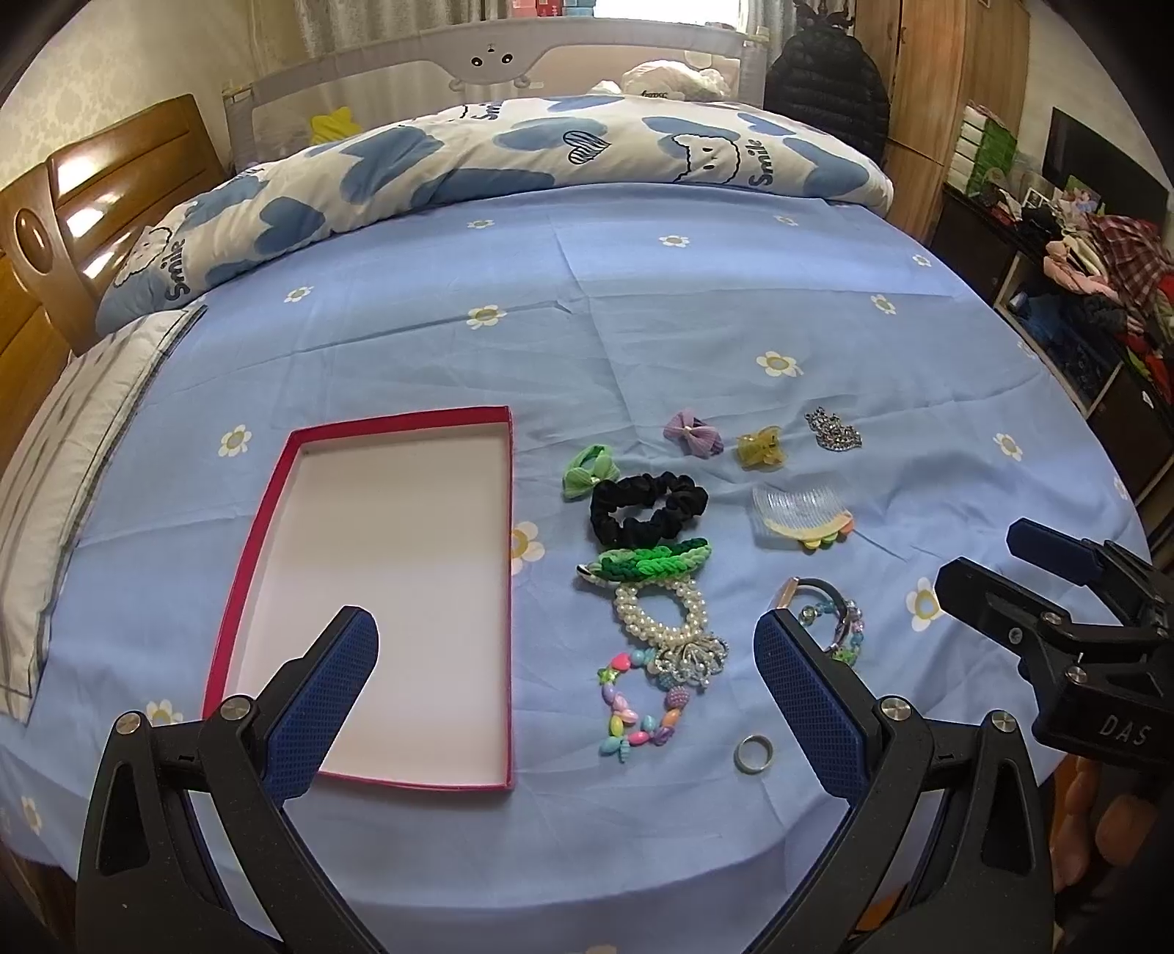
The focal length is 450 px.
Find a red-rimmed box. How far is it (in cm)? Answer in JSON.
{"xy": [381, 514], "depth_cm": 33.5}
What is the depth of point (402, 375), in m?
0.437
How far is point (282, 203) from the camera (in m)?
0.615
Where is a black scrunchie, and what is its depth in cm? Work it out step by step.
Pixel: (687, 501)
Edge pixels: (591, 514), (705, 506)
Size in the image = sqrt((705 - 591)**2 + (514 - 506)**2) = 114 px
True size ~ 8.1 cm
Depth = focal length * true size / size in the image = 450 * 8.1 / 114 = 32.0 cm
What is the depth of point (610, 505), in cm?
31.1
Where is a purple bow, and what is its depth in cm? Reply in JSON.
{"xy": [703, 439], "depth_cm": 35.5}
